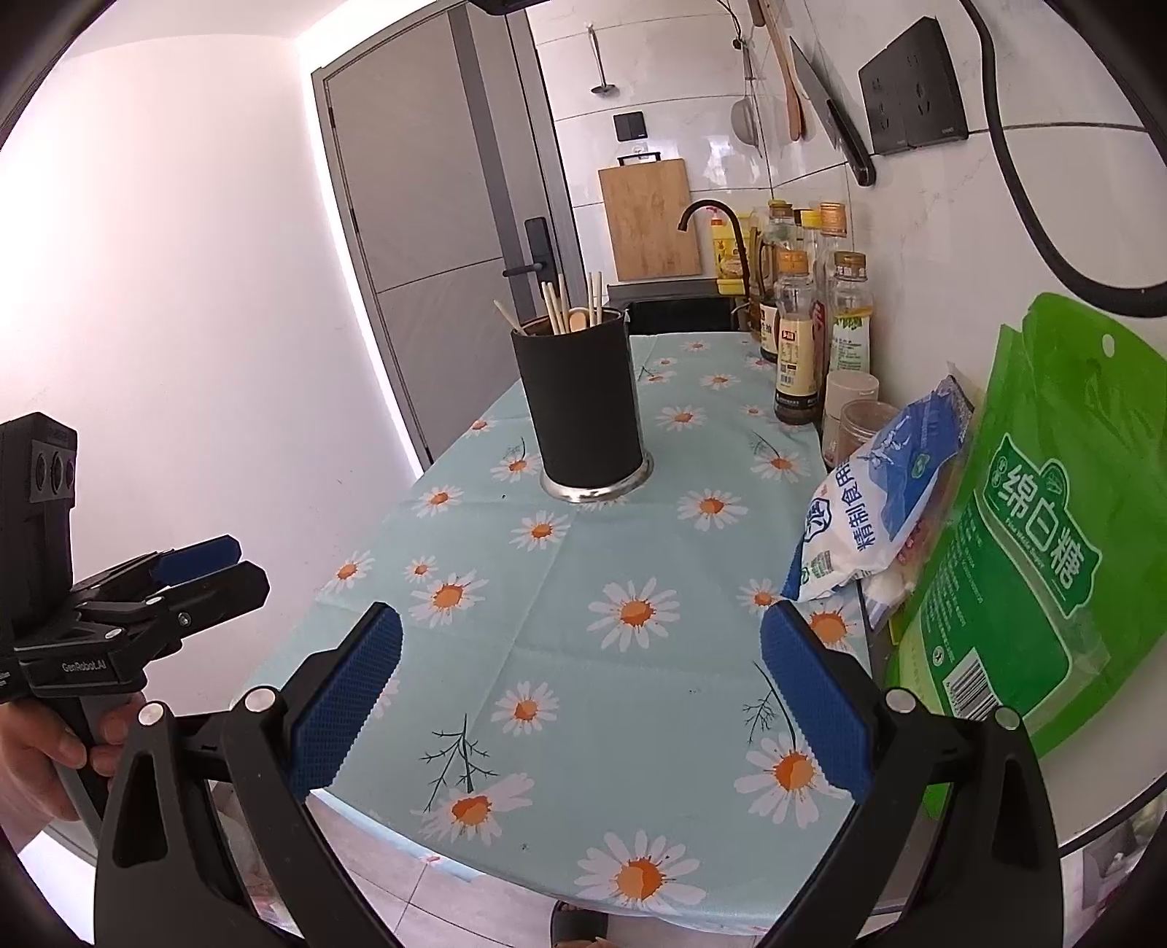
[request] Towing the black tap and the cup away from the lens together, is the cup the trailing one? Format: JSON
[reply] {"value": "yes"}
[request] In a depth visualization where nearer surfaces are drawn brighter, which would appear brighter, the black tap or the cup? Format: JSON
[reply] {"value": "the cup"}
